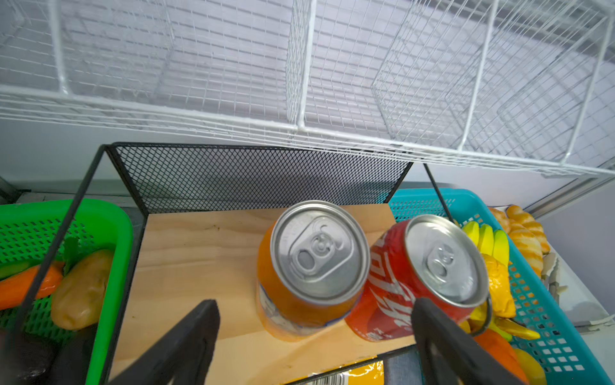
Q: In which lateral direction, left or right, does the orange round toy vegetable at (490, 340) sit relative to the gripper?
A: Right, judging by the image.
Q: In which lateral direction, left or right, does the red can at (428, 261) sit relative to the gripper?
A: Right, judging by the image.
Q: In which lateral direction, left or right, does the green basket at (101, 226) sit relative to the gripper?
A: Left, judging by the image.
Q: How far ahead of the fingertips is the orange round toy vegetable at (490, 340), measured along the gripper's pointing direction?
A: 11 cm forward.
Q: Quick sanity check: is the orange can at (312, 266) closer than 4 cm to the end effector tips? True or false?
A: True
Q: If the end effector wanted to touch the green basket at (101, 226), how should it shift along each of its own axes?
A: Shift 28 cm left, 8 cm down and 18 cm forward.
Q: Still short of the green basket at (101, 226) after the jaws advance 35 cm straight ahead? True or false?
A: False
